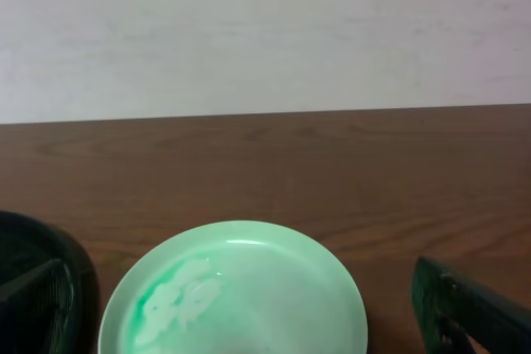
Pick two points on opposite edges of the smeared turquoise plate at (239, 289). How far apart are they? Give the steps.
True size ≈ 18.4 cm
Edges: (117, 287), (356, 287)
Apparent size = 356 − 117 = 239 px
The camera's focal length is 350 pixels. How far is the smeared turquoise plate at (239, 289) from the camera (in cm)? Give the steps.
Distance = focal length × true size / apparent size = 350 × 18.4 / 239 = 26.9 cm
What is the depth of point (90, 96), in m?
0.602
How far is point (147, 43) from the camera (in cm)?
55.2
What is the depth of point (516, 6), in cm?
51.6
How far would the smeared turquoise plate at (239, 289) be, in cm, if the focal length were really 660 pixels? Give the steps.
Distance = focal length × true size / apparent size = 660 × 18.4 / 239 = 50.8 cm
